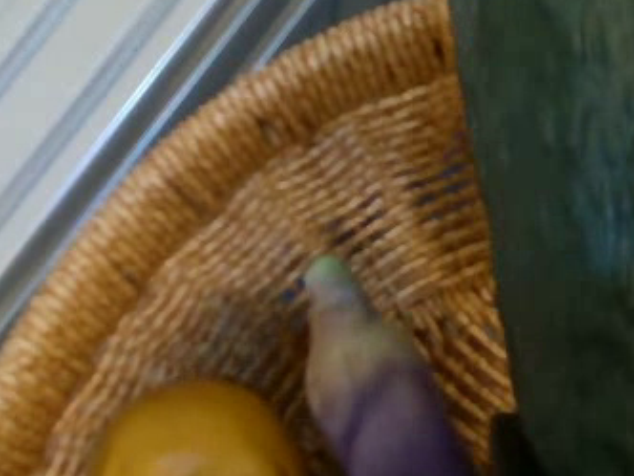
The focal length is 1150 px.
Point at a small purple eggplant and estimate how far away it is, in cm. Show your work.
Location: (371, 390)
Opposite edges: (318, 420), (427, 364)
Size in the image = √((427 − 318)² + (420 − 364)²) = 123 px
Real size ≈ 3.0 cm
Depth = focal length × real size ÷ size in the image = 1150 × 3.0 ÷ 123 = 28.0 cm
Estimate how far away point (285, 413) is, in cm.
28.4
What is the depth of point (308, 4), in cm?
40.3
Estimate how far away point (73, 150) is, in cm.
36.9
